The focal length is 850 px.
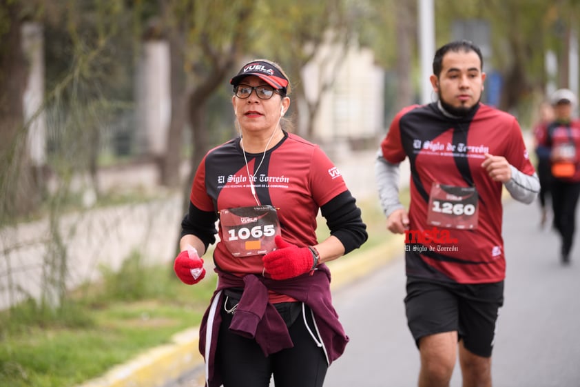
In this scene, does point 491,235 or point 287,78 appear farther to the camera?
point 491,235

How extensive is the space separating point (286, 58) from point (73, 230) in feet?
30.0

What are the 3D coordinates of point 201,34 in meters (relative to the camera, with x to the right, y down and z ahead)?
(-0.92, -1.64, 8.77)

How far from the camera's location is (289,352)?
334 centimetres

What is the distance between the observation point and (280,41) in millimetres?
11664

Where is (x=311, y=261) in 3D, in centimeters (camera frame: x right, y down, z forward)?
(8, 26, 325)

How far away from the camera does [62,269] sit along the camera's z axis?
625cm

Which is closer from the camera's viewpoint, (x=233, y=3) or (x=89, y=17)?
(x=233, y=3)

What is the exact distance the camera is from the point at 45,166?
12398mm

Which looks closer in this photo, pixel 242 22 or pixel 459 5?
pixel 242 22

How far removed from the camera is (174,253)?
27.8 ft

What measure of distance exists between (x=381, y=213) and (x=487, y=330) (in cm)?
997

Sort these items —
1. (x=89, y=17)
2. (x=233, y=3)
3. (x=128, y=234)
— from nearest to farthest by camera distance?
1. (x=233, y=3)
2. (x=128, y=234)
3. (x=89, y=17)

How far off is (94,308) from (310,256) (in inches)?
182

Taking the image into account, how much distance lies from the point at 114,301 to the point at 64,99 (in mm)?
1878

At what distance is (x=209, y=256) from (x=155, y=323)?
127 inches

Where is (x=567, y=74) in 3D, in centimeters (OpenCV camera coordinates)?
(879, -376, 2680)

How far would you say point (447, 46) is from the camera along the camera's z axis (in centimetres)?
443

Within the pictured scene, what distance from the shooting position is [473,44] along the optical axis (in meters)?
4.45

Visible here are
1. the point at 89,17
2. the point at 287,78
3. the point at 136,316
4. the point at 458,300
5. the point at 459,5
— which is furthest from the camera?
the point at 459,5

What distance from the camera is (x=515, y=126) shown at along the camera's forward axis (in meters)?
4.40

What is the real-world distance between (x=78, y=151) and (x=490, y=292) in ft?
11.7

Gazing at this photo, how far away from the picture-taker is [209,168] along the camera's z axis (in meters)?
3.54
